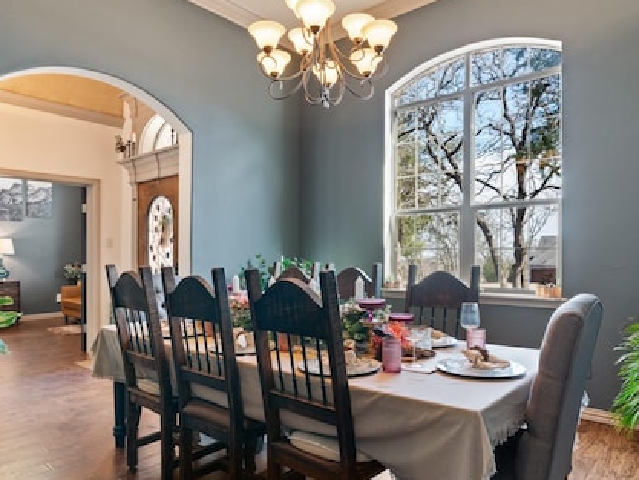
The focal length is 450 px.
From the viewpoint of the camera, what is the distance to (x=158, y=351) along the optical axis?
2.21 m

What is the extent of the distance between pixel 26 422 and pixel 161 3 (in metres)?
3.53

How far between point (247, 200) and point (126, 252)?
2195 millimetres

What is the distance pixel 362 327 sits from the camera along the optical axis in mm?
2075

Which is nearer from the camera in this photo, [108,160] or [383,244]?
[383,244]

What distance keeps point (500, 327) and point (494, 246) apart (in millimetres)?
706

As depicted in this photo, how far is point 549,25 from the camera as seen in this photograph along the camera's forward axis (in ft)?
11.7

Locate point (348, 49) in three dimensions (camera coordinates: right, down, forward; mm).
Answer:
(314, -2033, 4974)

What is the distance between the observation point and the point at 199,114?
4.29 m

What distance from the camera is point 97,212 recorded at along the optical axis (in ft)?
20.0

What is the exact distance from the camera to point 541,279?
11.9 feet

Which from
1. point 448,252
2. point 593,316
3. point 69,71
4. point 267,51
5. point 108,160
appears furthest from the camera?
point 108,160

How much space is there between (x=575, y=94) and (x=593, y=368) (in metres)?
2.03

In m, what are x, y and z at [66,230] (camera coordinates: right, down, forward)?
(-5.13, -0.17, 9.26)

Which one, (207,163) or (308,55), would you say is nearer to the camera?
(308,55)

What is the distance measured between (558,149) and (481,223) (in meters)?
0.82

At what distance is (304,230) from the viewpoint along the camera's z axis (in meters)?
5.15

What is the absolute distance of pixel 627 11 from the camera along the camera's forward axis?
323 cm

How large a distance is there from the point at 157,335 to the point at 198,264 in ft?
6.92

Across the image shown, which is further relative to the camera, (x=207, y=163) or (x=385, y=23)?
(x=207, y=163)

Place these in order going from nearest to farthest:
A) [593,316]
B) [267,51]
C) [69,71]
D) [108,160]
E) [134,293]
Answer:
[593,316] → [134,293] → [267,51] → [69,71] → [108,160]

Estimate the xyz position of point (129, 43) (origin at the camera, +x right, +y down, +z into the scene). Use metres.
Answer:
(-1.55, -1.60, 3.80)

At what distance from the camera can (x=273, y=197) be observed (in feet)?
16.2
